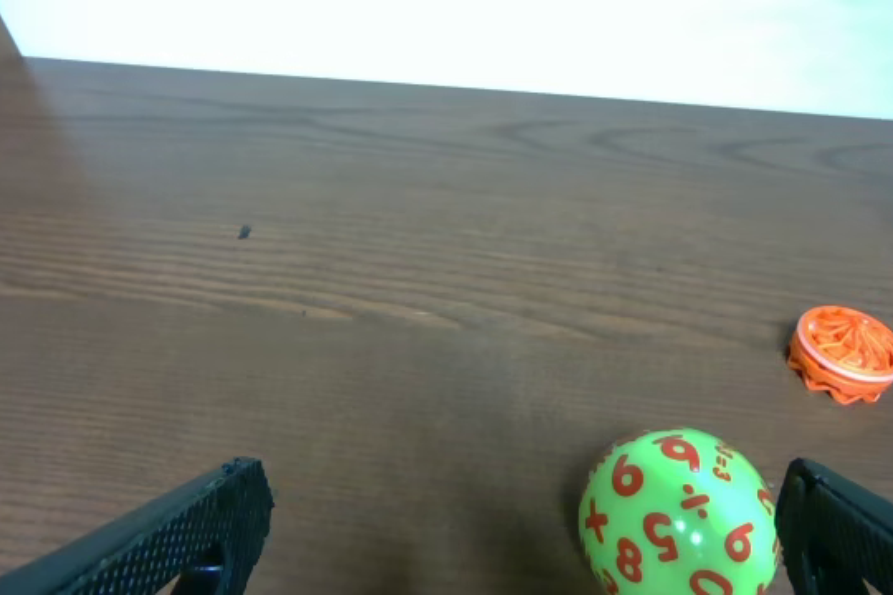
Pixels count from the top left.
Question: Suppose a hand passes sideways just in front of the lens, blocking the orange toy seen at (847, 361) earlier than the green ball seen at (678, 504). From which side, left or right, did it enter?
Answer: Right.

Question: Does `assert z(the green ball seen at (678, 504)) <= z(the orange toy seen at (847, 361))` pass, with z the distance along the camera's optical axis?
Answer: Yes.

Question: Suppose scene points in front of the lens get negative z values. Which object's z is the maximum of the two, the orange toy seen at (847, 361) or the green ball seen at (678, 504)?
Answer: The green ball.

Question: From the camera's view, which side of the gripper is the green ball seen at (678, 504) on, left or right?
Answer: Right.

